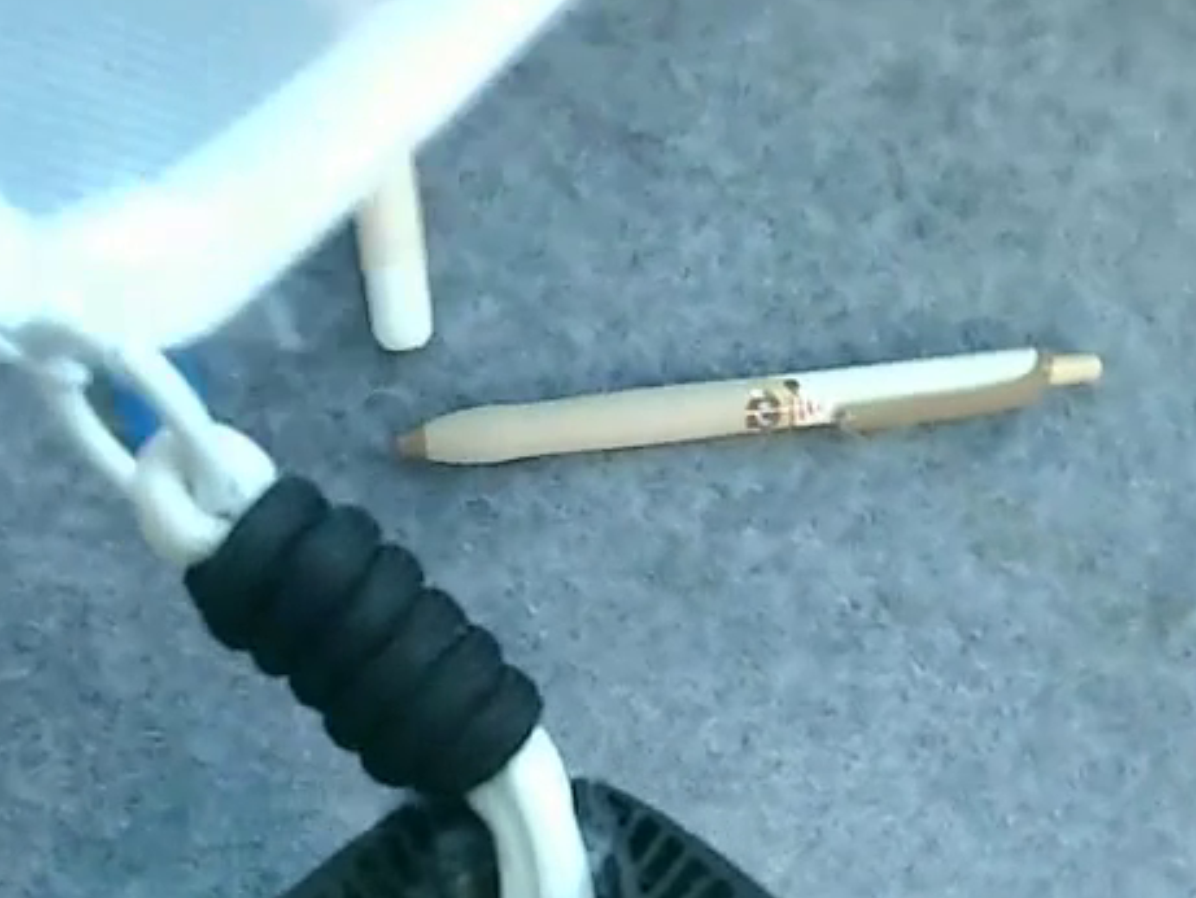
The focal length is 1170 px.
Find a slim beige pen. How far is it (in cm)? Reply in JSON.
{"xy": [751, 403], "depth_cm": 23.5}
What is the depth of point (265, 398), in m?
0.23
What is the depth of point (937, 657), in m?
0.26
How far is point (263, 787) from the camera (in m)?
0.24
